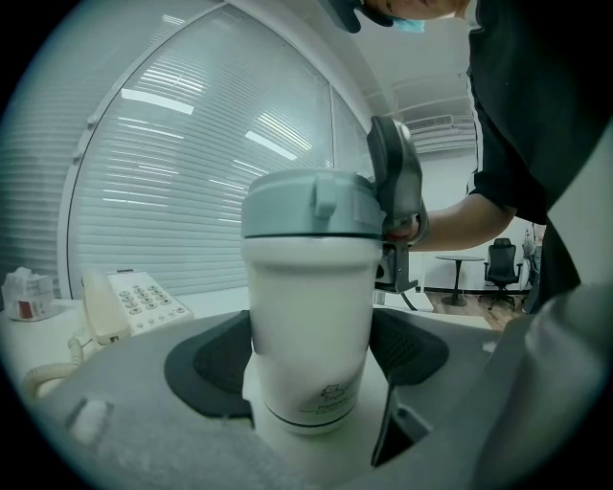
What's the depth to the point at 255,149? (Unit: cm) 47.7 centimeters
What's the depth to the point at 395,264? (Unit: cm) 13.5 centimeters
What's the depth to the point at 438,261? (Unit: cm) 210.5 centimeters
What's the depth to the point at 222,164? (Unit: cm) 39.6 centimeters
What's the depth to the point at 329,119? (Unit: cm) 86.7 centimeters
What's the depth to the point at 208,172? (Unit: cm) 36.7 centimeters
